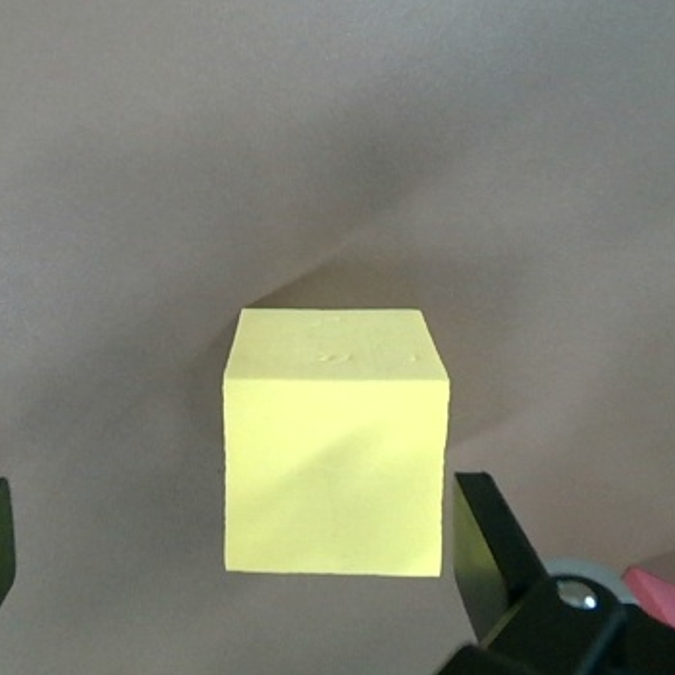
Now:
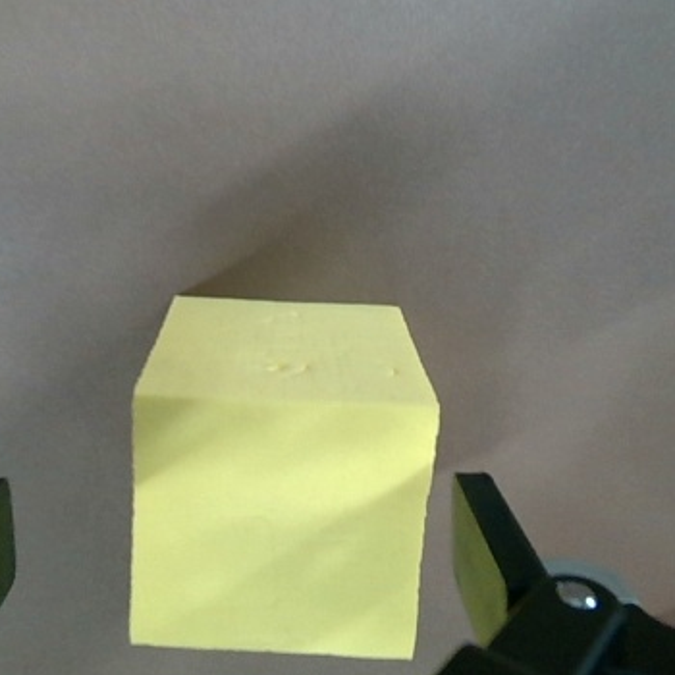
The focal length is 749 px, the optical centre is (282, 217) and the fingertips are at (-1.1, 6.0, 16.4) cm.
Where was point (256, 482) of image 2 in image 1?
[315, 442]
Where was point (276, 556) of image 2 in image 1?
[332, 500]
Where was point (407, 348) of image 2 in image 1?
[426, 340]
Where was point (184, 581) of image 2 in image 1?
[264, 521]
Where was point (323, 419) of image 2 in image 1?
[362, 393]
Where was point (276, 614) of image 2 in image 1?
[334, 545]
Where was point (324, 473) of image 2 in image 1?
[366, 433]
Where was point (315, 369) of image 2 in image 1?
[355, 357]
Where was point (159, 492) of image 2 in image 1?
[243, 453]
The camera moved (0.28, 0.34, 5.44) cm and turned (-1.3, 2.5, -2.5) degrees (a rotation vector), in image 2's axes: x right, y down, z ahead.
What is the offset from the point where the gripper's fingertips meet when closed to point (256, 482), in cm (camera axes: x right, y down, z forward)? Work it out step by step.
Same point in image 1: (315, 442)
Lens distortion: small
With the camera's turn undone = (315, 442) rotated by (1.3, -2.5, 2.5) degrees = (273, 424)
Shift in y = 424 - 482 = -58 px
Pixels from centre = 424 - 217 = 207 px
Depth = (focal length * move down - pixels from centre * move ahead) / shift = (749 * 0.34 - 207 * 5.44) / (-58) = (254.66 - 1126.08) / (-58) = -871.42 / (-58) = 15.0 cm
Right of the camera = (x - centre x) * depth / focal length = (256 - 282) * 15.0 / 749 = -0.5 cm
Down from the camera = (y - centre y) * depth / focal length = (482 - 217) * 15.0 / 749 = 5.3 cm
From the fingertips = (right, down, depth) - fingertips = (-0.5, 5.3, 15.0) - (-1.1, 6.0, 16.4) = (0.6, -0.7, -1.4) cm
If I closed now, would that point be between the fingertips? yes
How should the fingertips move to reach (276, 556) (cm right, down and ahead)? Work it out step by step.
Same point in image 1: (332, 500)
Lens distortion: small
With the camera's turn undone = (332, 500) rotated by (1.3, -2.5, 2.5) degrees = (287, 481)
Shift in y = 481 - 556 = -75 px
Pixels from centre = 481 - 217 = 264 px
Depth = (focal length * move down - pixels from centre * move ahead) / shift = (749 * 0.34 - 264 * 5.44) / (-75) = (254.66 - 1436.16) / (-75) = -1181.5 / (-75) = 15.8 cm
Right of the camera = (x - centre x) * depth / focal length = (276 - 282) * 15.8 / 749 = -0.1 cm
Down from the camera = (y - centre y) * depth / focal length = (556 - 217) * 15.8 / 749 = 7.2 cm
From the fingertips = (right, down, depth) - fingertips = (-0.1, 7.2, 15.8) - (-1.1, 6.0, 16.4) = (1.0, 1.2, -0.6) cm
If I closed now, would that point be between the fingertips? maybe
